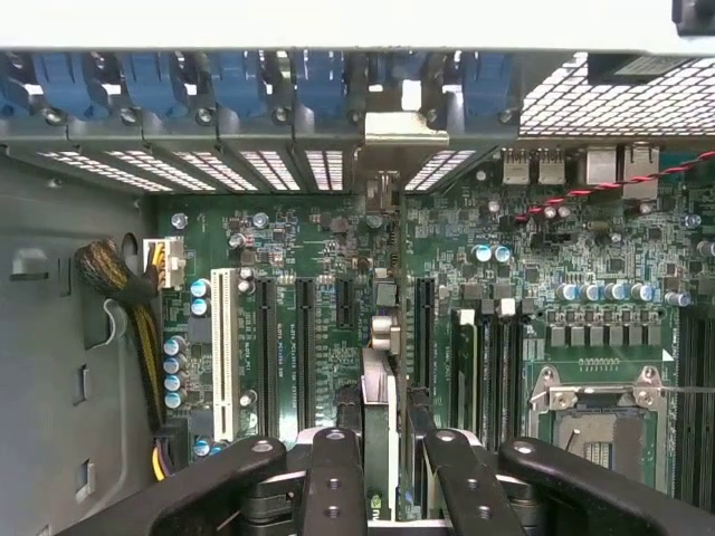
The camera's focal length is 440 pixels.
The distance of point <273, 516> from the motherboard at pixel <313, 246> is about 14.9 cm.
The camera is separated from the motherboard at pixel <313, 246> by 22.8 cm.
The camera sees the CPU socket at pixel <598, 419> at a depth of 23.2 cm.
Measured from the camera, point <273, 516> is 9.5 cm away.
Between point <313, 24> and point <228, 155>, the one more in the foreground is point <313, 24>.
Comparing point <131, 466> and point <549, 123>, the more distant object is point <131, 466>.
Point <590, 352> lies at roughly 23.3 cm from the camera.
Straight-line distance, the CPU socket at pixel <598, 419> to point <590, 352>: 3.6 cm.
